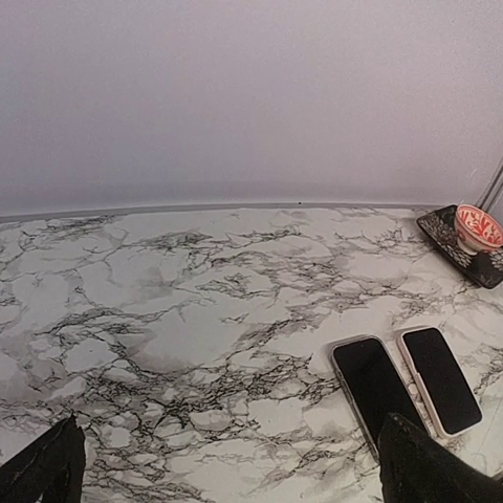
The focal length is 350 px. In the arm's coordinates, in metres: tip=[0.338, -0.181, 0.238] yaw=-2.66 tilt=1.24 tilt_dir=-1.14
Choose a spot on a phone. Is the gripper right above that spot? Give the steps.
Phone: at (453, 406)
Where the gripper would land: below the picture
Offset right in the picture ≈ 0.297 m
Offset up in the picture ≈ 0.089 m
Picture right, in the arm's axes = (cos(yaw), sin(yaw)) = (cos(-2.66), sin(-2.66)) = (-0.886, -0.463)
Picture up, in the arm's axes = (-sin(yaw), cos(yaw)) = (0.463, -0.886)
Move = offset right × picture right + offset up × picture up = 0.297 × (-0.886, -0.463) + 0.089 × (0.463, -0.886) = (-0.222, -0.216) m
Goal = tip + move = (0.338, -0.181) + (-0.222, -0.216) = (0.116, -0.397) m
Length of the move = √((-0.222)² + (-0.216)²) = 0.310 m
Lined up (within 0.02 m)? 0.310 ≥ 0.02, so no
